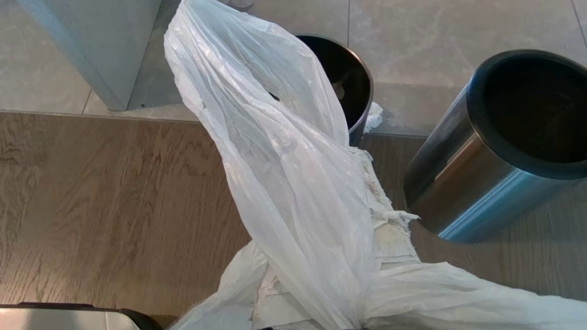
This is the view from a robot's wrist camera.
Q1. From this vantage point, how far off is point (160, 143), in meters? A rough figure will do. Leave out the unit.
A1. 0.83

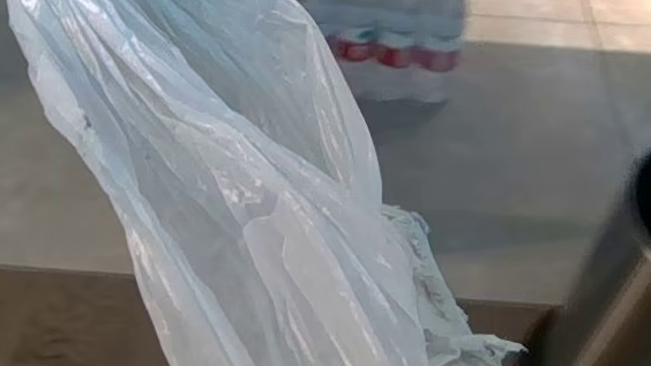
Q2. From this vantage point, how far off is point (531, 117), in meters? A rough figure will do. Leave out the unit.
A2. 1.18

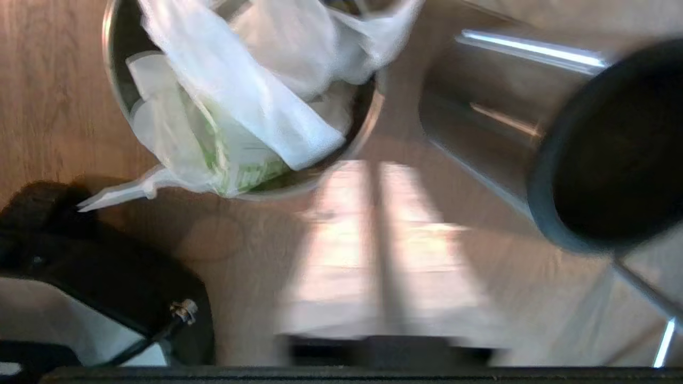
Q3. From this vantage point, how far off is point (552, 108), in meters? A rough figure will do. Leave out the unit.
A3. 0.31

